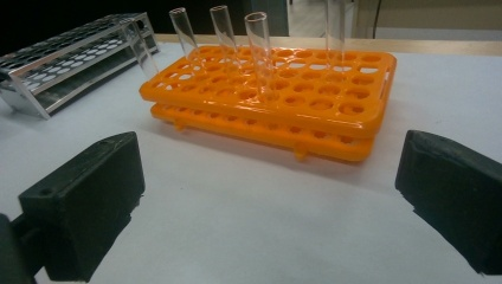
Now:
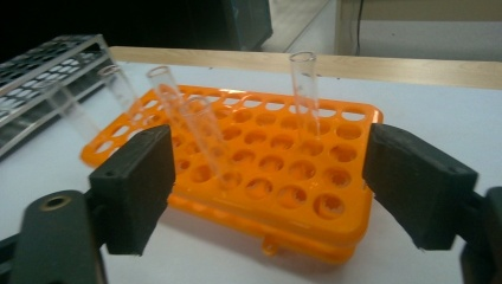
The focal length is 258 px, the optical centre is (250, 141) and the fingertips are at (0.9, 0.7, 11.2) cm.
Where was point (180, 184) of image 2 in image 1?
[228, 101]
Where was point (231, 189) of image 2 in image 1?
[271, 103]
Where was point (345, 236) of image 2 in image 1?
[364, 125]
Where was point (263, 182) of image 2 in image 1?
[297, 99]
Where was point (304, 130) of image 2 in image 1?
[330, 67]
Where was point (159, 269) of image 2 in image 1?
[201, 177]
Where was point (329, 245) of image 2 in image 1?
[351, 144]
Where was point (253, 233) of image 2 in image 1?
[285, 145]
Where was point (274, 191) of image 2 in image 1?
[306, 102]
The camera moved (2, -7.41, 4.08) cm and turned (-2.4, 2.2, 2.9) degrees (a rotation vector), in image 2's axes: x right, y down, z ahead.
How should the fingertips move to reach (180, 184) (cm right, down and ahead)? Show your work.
Match in image 1: (228, 101)
Lens distortion: small
Without the rotation = (228, 101) rotated by (2.4, -2.2, -2.9) degrees = (215, 91)
Disparity in y = 91 - 184 = -93 px
Pixels from centre = 91 - 141 = -50 px
Depth = (focal length · move down - pixels from centre · move ahead) / disparity = (258 · (-7.41) - (-50) · 4.08) / (-93) = (-1911.78 - (-204)) / (-93) = -1707.78 / (-93) = 18.4 cm
Right of the camera = (x - centre x) · depth / focal length = (180 - 250) · 18.4 / 258 = -5.0 cm
Down from the camera = (y - centre y) · depth / focal length = (184 - 141) · 18.4 / 258 = 3.1 cm
Offset = (right, down, depth) - fingertips = (-5.0, 3.1, 18.4) - (0.9, 0.7, 11.2) = (-5.9, 2.4, 7.2) cm
Would closing now pinch that exact spot? no
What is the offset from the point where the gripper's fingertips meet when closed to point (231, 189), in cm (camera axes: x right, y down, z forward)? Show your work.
Match in image 1: (271, 103)
Lens distortion: small
Without the rotation = (271, 103) rotated by (2.4, -2.2, -2.9) degrees = (259, 91)
Disparity in y = 91 - 189 = -98 px
Pixels from centre = 91 - 141 = -50 px
Depth = (focal length · move down - pixels from centre · move ahead) / disparity = (258 · (-7.41) - (-50) · 4.08) / (-98) = (-1911.78 - (-204)) / (-98) = -1707.78 / (-98) = 17.4 cm
Right of the camera = (x - centre x) · depth / focal length = (231 - 250) · 17.4 / 258 = -1.3 cm
Down from the camera = (y - centre y) · depth / focal length = (189 - 141) · 17.4 / 258 = 3.2 cm
Offset = (right, down, depth) - fingertips = (-1.3, 3.2, 17.4) - (0.9, 0.7, 11.2) = (-2.2, 2.5, 6.2) cm
Would closing now pinch that exact spot? no
